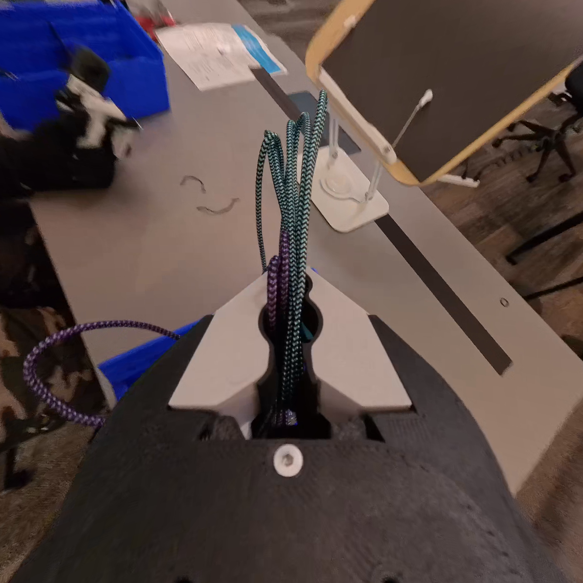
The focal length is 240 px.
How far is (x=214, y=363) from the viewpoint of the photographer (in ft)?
0.24

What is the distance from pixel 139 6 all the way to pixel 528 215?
2.44 meters

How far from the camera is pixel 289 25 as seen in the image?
7.292 ft

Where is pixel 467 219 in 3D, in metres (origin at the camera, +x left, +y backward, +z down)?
(-1.189, -1.656, -0.484)

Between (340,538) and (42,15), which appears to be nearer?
(340,538)

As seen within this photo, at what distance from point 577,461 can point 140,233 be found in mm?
1961

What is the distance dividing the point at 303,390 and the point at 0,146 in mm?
584

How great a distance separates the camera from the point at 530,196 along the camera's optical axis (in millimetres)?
1888

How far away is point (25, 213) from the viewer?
1.520 ft

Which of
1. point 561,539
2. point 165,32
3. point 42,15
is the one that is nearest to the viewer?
point 42,15

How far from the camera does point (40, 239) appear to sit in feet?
1.54

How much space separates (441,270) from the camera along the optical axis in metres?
0.53

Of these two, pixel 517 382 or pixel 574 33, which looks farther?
pixel 517 382

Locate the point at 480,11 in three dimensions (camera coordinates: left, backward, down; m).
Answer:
(-0.254, -0.329, -0.375)

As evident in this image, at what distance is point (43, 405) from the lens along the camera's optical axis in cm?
38.1

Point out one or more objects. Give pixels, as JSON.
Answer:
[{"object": "braided cables", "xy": [291, 202]}]

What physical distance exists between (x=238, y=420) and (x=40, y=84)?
64.5 cm

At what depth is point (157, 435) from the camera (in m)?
0.06
